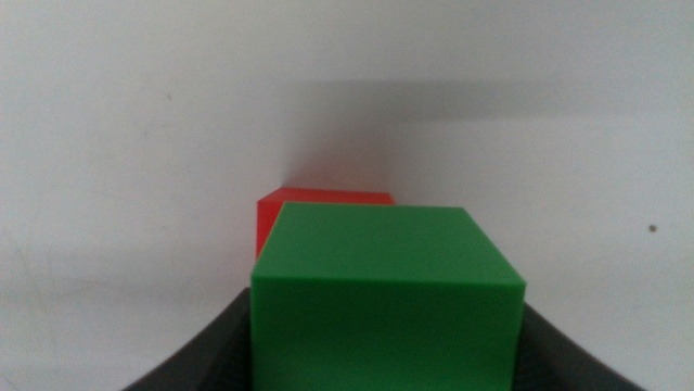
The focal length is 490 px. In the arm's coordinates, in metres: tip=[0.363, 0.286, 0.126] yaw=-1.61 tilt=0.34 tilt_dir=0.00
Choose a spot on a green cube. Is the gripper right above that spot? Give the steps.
Green cube: pixel (388, 288)
Where the gripper would land: (370, 330)
Offset right in the picture: about 0.002 m
Offset up in the picture: about 0.015 m
Picture right, in the arm's axes = (cos(yaw), sin(yaw)) = (cos(-1.61), sin(-1.61)) = (-0.039, -0.999)
Picture up, in the arm's axes = (-sin(yaw), cos(yaw)) = (0.999, -0.039)
Move = offset right * picture right + offset up * picture up = 0.002 * (-0.039, -0.999) + 0.015 * (0.999, -0.039) = (0.015, -0.003) m
New position = tip + move = (0.363, 0.286) + (0.015, -0.003) = (0.378, 0.283) m
Length of the move = sqrt(0.015^2 + (-0.003)^2) = 0.015 m
Lined up (within 0.02 m)? 0.015 < 0.02, so yes
